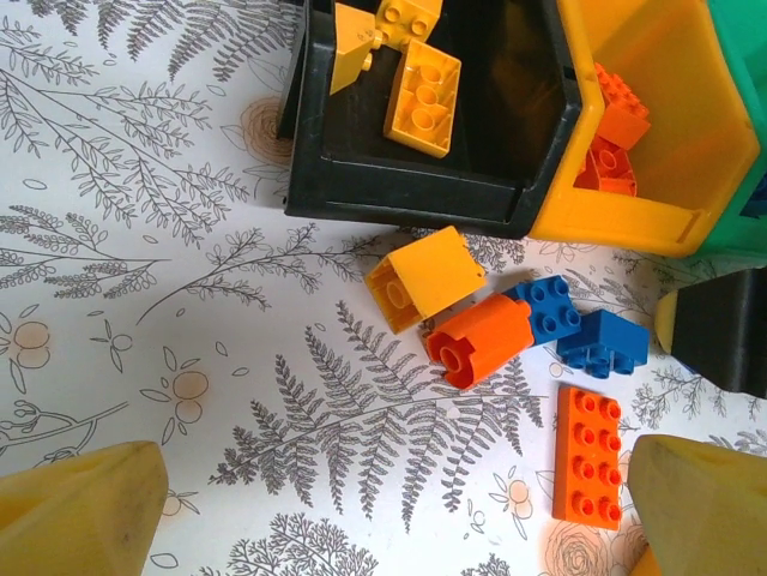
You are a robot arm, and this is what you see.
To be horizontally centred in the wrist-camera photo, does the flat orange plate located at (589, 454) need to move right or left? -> left
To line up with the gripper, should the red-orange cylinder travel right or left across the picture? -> left
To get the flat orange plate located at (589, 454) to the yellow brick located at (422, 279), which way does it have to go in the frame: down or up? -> up
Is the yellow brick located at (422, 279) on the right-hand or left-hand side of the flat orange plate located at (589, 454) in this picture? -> left
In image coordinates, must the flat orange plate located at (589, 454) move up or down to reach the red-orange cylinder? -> up
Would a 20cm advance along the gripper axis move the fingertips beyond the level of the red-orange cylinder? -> yes
